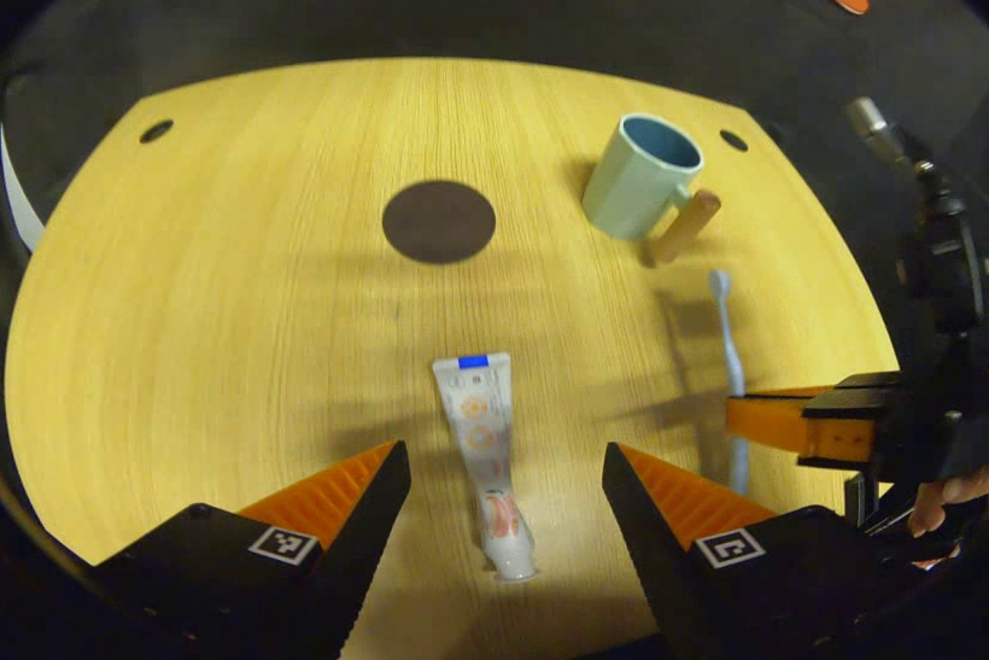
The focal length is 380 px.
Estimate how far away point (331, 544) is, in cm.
7.0
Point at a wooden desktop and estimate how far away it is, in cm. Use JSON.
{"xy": [243, 328], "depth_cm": 23.0}
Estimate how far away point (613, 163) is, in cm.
28.8
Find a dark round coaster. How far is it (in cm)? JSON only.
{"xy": [438, 220], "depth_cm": 31.2}
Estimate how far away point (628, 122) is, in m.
0.279
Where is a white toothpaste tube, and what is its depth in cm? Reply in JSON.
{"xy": [484, 459], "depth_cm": 21.0}
